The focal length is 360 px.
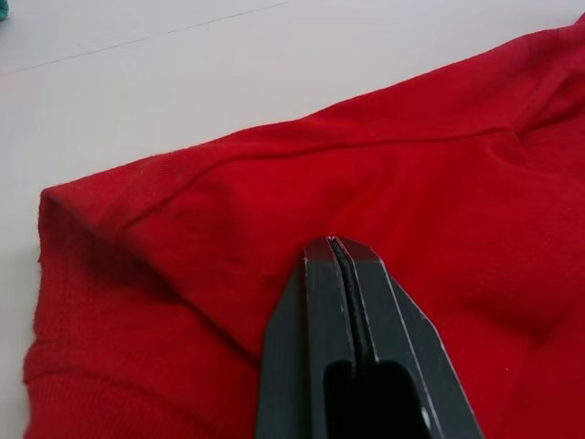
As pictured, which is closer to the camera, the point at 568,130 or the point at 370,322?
the point at 370,322

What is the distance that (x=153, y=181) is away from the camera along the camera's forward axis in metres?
0.092

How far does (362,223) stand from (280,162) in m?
0.032

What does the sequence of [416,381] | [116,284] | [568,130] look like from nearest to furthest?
[416,381] → [116,284] → [568,130]

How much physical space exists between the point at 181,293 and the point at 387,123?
9.1cm

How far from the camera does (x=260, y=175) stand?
4.13 inches

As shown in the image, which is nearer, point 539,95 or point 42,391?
point 42,391

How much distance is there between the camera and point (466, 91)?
13.9 centimetres

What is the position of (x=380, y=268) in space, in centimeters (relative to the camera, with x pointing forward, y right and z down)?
(7.1, 1.7, 1.0)

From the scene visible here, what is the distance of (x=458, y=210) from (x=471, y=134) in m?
0.037

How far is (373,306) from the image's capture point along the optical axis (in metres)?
0.063

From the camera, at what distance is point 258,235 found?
9.0 cm

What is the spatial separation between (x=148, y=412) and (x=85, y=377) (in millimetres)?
15

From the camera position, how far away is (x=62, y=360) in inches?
2.98

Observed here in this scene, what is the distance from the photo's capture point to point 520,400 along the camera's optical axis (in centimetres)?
7.9

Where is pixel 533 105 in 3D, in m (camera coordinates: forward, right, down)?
(0.137, 0.093, -0.044)

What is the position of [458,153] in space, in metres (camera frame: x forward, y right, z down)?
(0.121, 0.056, -0.022)

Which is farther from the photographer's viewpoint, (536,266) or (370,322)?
(536,266)

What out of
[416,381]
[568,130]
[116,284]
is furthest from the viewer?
[568,130]

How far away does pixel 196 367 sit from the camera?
79 millimetres

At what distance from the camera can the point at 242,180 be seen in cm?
10.1

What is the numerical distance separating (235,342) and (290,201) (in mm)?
40

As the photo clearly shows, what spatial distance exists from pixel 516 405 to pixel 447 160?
73 millimetres
